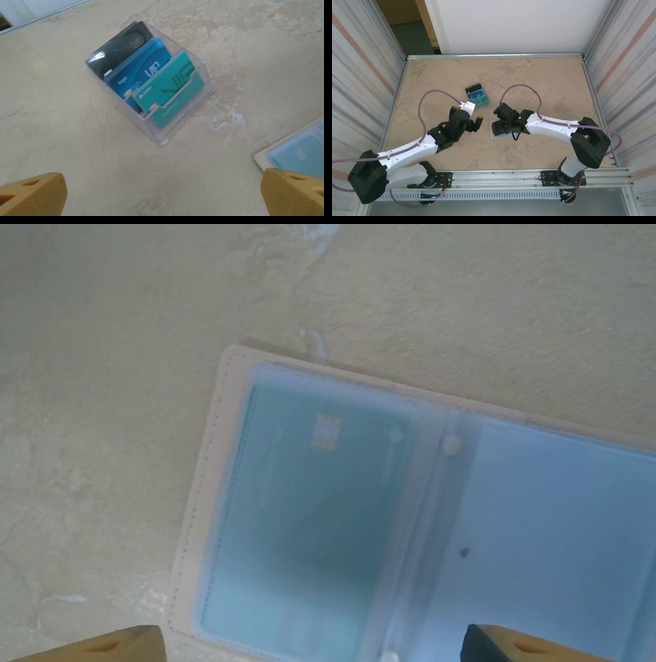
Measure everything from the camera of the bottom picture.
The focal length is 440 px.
Input: Operator question: is the card holder near (201,534) on the right of the gripper? True or false?
Output: False
Input: Quick one: depth of the card holder near (201,534) (centimetres)?
Output: 15.6 cm
Input: Under 2.6 cm from my fingertips to the teal credit card near (294,524)? True or false?
Output: False
